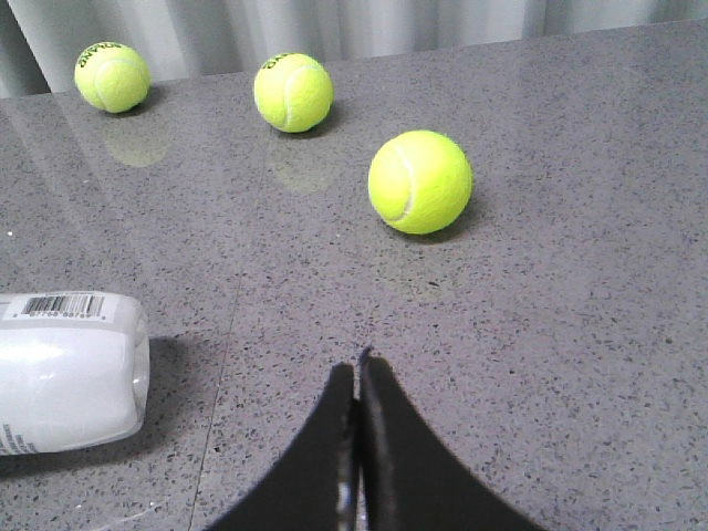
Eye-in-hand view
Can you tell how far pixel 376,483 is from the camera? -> 7.9 centimetres
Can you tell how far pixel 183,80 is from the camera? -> 63.5 centimetres
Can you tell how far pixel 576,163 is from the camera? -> 41.7 centimetres
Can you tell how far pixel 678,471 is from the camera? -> 23.1 centimetres
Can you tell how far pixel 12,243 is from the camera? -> 41.1 centimetres
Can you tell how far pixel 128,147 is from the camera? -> 51.5 centimetres
